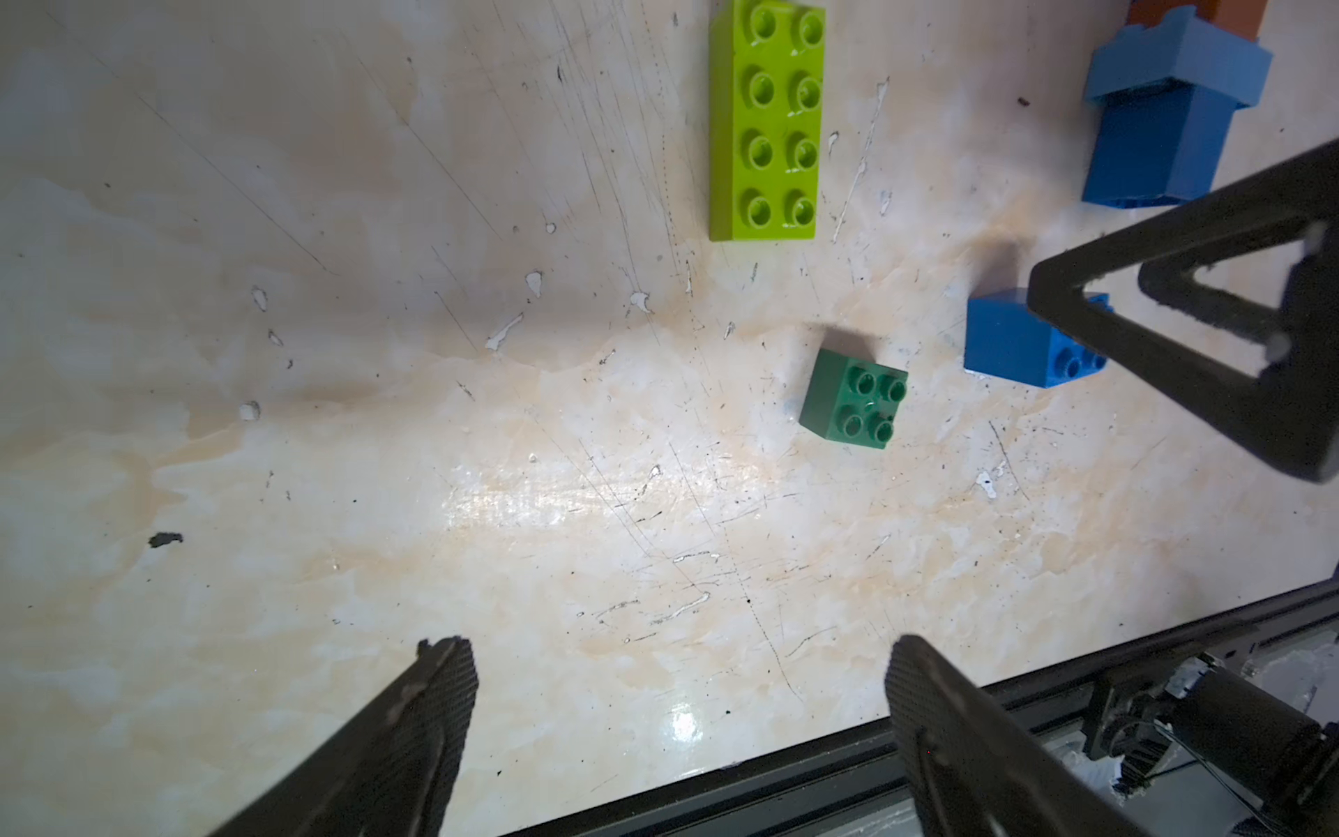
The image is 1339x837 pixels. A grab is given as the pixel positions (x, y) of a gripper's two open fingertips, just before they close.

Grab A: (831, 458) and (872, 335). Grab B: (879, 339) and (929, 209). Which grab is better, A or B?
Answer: A

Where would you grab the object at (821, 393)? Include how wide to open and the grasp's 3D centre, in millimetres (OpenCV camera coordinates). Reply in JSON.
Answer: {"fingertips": [[817, 321], [877, 453]], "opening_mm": 68, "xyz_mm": [74, -4, 198]}

